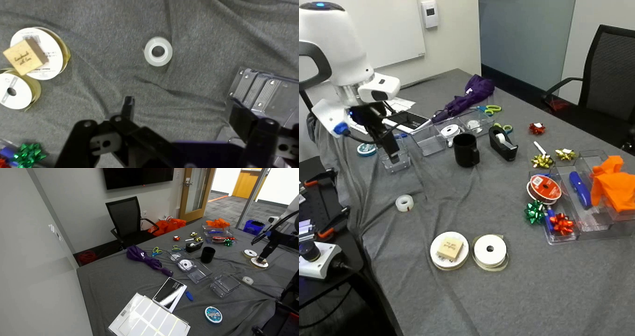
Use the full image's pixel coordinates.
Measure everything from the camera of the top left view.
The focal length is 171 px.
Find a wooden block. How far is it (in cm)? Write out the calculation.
Pixel: (22, 58)
Edges: (12, 65), (40, 47)
Span in pixels = √((40 - 12)² + (65 - 47)²) = 33 px
Actual span ≈ 6.5 cm
Depth = focal length · actual span / span in pixels = 171 · 6.5 / 33 = 33.7 cm
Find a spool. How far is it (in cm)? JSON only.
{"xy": [53, 56], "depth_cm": 33.9}
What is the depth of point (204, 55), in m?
0.34
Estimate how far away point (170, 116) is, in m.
0.40
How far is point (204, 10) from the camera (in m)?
0.31
